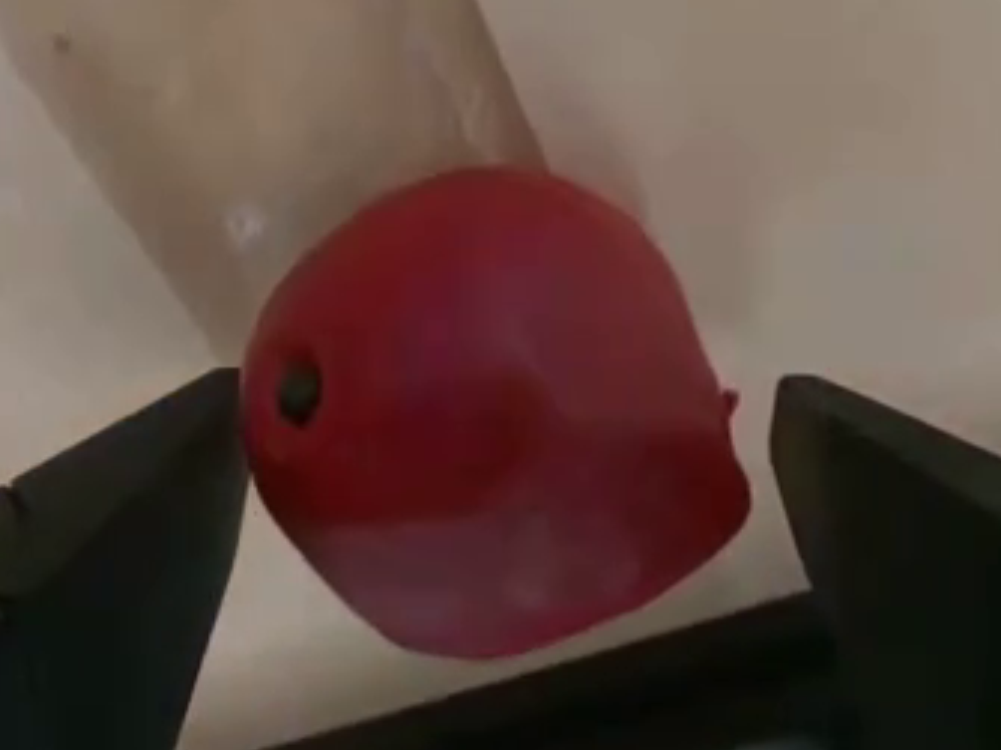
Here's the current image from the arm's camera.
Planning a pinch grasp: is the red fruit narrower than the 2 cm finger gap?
no
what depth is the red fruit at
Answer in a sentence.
The distance between the camera and the red fruit comes out to 8.3 cm.
